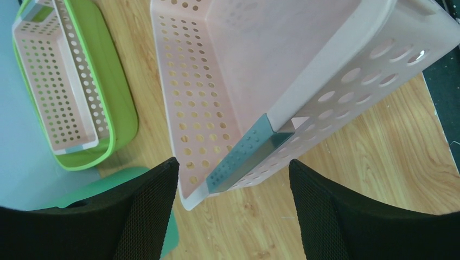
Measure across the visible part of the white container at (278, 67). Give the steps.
True size: about 22.1 cm
Edges: (165, 105), (432, 63)
Size in the image = sqrt((432 - 165)^2 + (105 - 63)^2) = 270 px
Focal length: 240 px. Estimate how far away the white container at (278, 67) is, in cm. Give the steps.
Depth = focal length * true size / size in the image = 240 * 22.1 / 270 = 19.6 cm
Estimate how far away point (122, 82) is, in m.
0.464
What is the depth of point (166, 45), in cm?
29.8
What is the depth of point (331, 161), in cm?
30.9
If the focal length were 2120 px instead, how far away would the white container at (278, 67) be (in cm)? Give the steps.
Depth = focal length * true size / size in the image = 2120 * 22.1 / 270 = 173.5 cm
